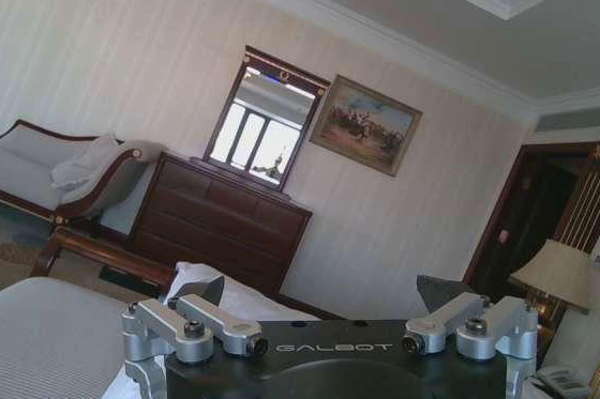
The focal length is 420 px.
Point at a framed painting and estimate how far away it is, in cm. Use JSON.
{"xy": [364, 125], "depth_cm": 352.8}
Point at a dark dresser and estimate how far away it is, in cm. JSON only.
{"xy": [222, 230], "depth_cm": 301.7}
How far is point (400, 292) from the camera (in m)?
3.67
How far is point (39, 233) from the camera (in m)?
2.85
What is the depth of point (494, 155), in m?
3.67
